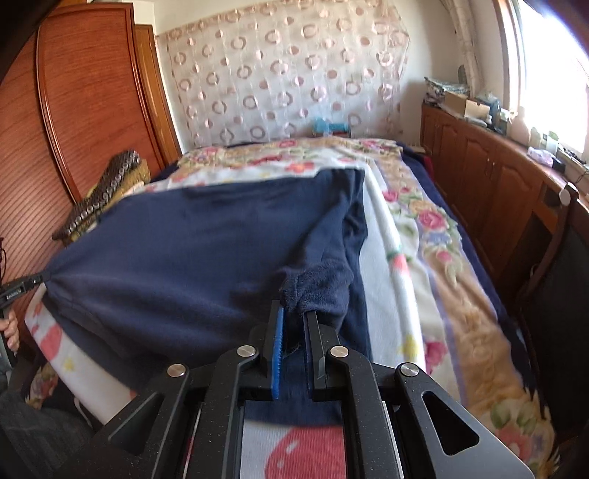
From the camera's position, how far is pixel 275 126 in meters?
1.88

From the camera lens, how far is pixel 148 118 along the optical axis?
1038 millimetres

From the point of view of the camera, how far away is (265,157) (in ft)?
3.92

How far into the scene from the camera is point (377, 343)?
5.85 inches

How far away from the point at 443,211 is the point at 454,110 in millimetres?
1082

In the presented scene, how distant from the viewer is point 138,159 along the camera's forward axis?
1.553ft

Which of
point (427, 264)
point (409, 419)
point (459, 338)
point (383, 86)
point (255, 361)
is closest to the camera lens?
point (409, 419)

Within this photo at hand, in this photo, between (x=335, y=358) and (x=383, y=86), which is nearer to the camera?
(x=335, y=358)

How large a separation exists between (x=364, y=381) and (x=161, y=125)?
8.187 ft

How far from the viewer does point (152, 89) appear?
1.47 m

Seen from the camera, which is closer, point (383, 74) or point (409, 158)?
point (409, 158)

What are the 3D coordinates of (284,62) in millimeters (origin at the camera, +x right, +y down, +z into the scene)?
(-71, -1614, 1446)

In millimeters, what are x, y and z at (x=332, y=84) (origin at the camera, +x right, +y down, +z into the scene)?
(339, -1434, 1556)

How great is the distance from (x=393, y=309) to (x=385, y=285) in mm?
26

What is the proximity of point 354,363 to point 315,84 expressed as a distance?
211.9cm

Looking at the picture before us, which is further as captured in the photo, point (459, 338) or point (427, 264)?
point (427, 264)

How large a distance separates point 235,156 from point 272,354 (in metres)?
1.40

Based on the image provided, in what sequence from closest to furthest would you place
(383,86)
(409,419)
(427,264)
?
(409,419)
(427,264)
(383,86)

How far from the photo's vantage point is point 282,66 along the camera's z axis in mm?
1480

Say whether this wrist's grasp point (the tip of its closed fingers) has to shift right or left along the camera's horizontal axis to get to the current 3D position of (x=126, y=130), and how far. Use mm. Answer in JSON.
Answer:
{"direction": "left", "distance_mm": 945}

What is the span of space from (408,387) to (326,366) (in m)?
0.03

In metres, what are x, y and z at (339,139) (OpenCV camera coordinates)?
(0.292, -0.697, 1.284)

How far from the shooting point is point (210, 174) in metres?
0.46

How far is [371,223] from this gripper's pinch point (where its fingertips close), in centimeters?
16.2

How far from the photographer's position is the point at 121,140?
2.889 ft

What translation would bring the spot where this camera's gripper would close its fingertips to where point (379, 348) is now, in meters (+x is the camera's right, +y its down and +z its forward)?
(0.061, 0.033, 0.016)

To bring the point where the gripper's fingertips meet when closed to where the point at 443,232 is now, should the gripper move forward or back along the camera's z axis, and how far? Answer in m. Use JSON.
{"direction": "forward", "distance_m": 0.479}
